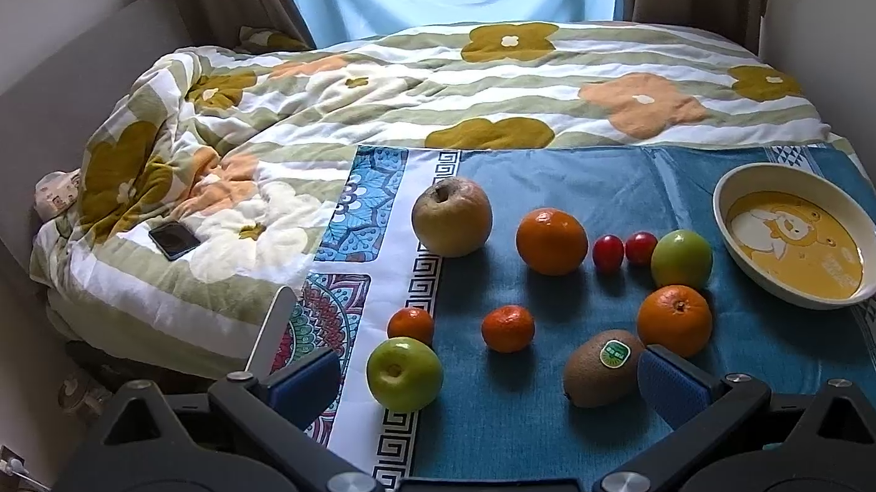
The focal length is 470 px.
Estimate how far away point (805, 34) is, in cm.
109.2
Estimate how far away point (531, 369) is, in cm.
34.7
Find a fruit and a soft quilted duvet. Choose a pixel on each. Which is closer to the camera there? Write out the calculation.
Fruit: pixel (551, 241), depth ~ 38.1 cm
Soft quilted duvet: pixel (384, 101), depth ~ 108.8 cm
Compare the depths: 38.1 < 108.8
Closer to the camera: fruit
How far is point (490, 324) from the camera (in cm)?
34.6
